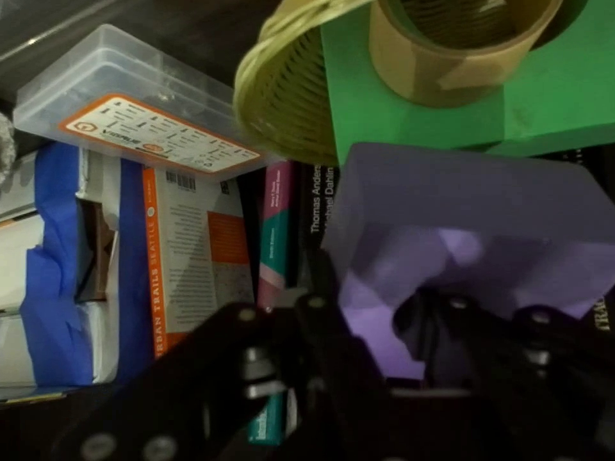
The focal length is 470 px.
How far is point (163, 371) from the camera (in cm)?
9.8
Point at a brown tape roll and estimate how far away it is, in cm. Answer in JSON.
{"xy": [465, 31], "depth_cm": 21.3}
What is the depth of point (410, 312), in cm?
14.8
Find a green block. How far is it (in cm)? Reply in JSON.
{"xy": [593, 93], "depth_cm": 18.8}
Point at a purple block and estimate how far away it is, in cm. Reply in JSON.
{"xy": [502, 229], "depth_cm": 12.2}
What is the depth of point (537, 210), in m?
0.13
